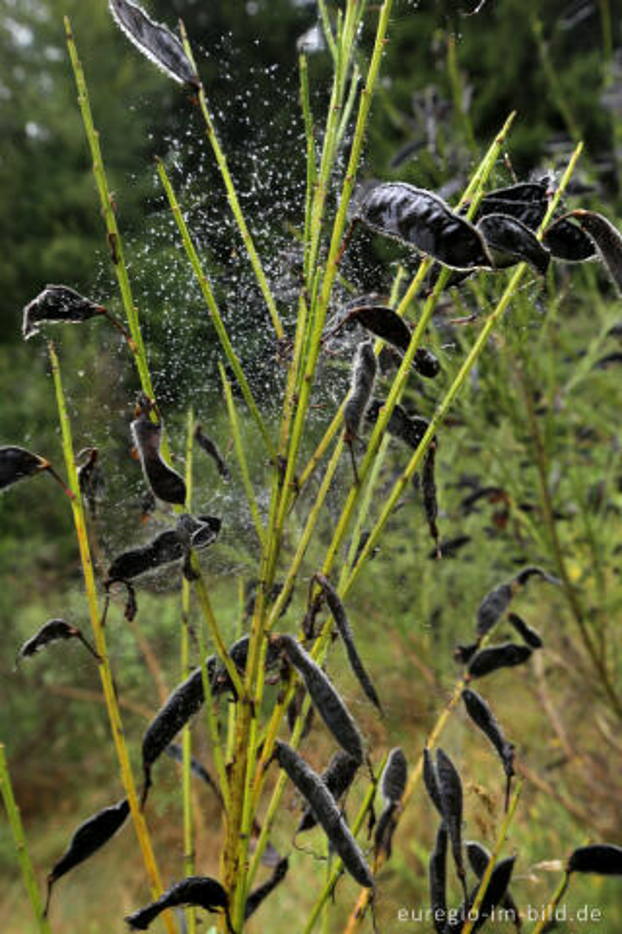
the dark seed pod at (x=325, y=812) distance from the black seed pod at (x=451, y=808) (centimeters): 6.4
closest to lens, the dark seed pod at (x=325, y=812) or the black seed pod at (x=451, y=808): dark seed pod
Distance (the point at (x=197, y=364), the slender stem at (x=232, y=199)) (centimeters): 6.9
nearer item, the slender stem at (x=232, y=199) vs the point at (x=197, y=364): slender stem at (x=232, y=199)
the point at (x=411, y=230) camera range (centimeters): 25.9
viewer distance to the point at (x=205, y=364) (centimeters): 34.7
